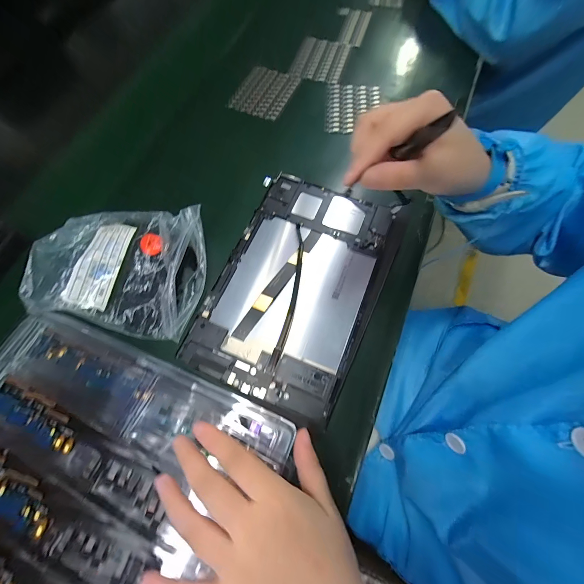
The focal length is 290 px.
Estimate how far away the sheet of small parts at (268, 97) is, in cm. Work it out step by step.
Edges: (227, 106), (301, 79)
Real size ≈ 11.8 cm
Apparent size = √((301 − 227)² + (106 − 79)²) = 79 px
Distance from the camera = focal length × real size / apparent size = 290 × 11.8 / 79 = 43.3 cm
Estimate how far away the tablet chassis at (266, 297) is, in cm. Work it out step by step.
Edges: (334, 191), (248, 396)
Real size ≈ 22.6 cm
Apparent size = √((334 − 248)² + (396 − 191)²) = 222 px
Distance from the camera = focal length × real size / apparent size = 290 × 22.6 / 222 = 29.5 cm
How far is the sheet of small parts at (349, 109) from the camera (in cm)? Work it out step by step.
Edges: (325, 102), (380, 102)
Real size ≈ 8.0 cm
Apparent size = 380 − 325 = 55 px
Distance from the camera = focal length × real size / apparent size = 290 × 8.0 / 55 = 42.2 cm
